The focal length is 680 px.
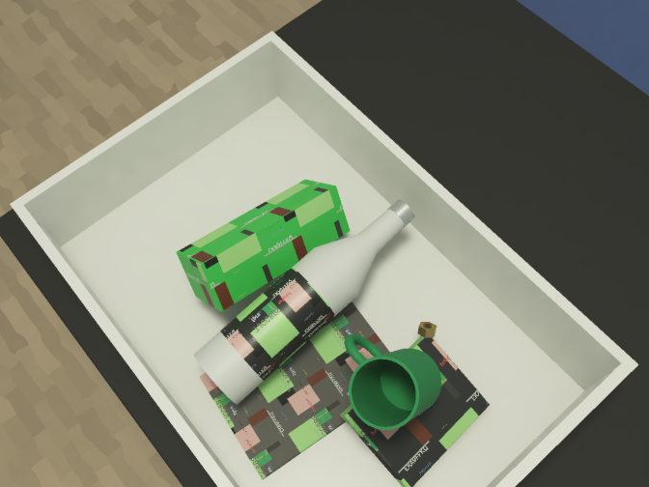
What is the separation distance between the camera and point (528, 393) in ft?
2.65

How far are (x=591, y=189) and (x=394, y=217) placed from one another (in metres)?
0.31

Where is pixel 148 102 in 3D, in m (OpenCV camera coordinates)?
(-0.486, -0.388, 1.869)

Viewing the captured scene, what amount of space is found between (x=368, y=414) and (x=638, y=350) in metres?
0.37

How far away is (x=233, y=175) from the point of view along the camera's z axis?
94.9 cm

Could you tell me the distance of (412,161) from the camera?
81.4 centimetres

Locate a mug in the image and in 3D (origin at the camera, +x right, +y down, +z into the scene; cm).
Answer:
[390, 384], at (7.2, 15.4, 75.0)

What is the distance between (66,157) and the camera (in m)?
1.80

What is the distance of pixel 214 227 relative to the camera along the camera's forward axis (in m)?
0.91

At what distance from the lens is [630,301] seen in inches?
33.82

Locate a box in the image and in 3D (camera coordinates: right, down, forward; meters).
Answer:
(263, 243), at (-0.071, -0.001, 0.788)

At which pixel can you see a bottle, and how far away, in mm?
(296, 307), 757 mm

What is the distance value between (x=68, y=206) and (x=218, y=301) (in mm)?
251

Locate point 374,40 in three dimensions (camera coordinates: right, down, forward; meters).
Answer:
(0.076, -0.313, 1.053)

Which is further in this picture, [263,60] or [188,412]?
[263,60]

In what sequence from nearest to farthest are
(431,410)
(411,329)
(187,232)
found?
1. (431,410)
2. (411,329)
3. (187,232)

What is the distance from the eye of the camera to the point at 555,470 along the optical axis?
774 millimetres

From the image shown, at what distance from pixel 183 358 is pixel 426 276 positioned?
1.058 ft

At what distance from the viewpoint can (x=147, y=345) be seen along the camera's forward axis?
84.4 centimetres
